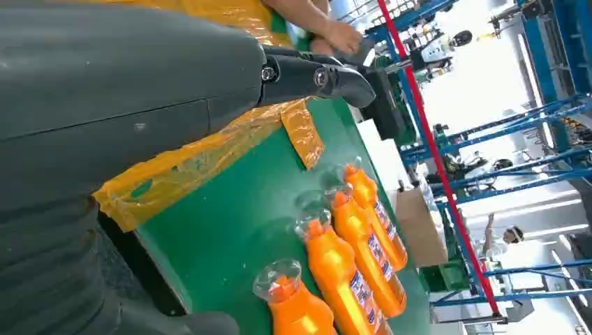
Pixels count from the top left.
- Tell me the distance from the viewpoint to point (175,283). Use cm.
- ~27.6 cm
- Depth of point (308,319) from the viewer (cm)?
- ~34.3 cm
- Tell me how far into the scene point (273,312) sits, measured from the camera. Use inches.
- ~13.7 in
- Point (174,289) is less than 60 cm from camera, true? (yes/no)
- yes
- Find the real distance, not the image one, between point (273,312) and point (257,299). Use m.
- ~0.024 m
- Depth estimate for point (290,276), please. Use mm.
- ~355 mm
